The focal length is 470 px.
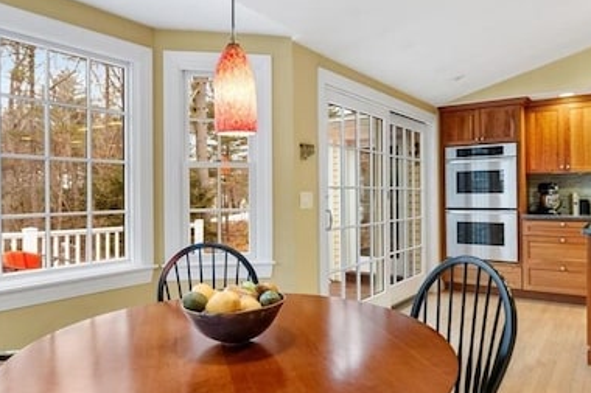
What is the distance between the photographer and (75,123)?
2.76m

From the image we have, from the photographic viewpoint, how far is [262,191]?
3.21 meters

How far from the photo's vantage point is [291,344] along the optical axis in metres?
1.40

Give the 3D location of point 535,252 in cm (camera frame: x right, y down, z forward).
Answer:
(267, 63, 531)

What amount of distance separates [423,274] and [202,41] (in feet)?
13.0

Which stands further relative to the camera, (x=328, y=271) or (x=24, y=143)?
(x=328, y=271)

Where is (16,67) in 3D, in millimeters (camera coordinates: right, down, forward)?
(-1502, -693, 2499)

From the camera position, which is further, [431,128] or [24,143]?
[431,128]

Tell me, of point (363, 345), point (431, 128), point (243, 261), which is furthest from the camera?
point (431, 128)

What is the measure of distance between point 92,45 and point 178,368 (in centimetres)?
220

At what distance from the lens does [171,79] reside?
306 cm

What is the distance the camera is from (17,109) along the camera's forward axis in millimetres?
2513

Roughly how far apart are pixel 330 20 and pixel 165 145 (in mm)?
1364

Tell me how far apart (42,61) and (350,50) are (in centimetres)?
218

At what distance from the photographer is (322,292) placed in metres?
3.61

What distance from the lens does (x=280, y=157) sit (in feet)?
10.6

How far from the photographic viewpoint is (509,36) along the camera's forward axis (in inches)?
168

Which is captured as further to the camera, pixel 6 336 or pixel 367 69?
pixel 367 69

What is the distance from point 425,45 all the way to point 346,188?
4.52ft

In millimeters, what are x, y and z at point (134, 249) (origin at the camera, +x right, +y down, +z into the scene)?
(-1027, 338, 2967)

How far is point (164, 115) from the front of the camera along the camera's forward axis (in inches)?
120

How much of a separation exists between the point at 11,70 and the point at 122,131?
27.1 inches

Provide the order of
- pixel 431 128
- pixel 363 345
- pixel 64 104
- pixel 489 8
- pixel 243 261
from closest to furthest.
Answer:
pixel 363 345 < pixel 243 261 < pixel 64 104 < pixel 489 8 < pixel 431 128
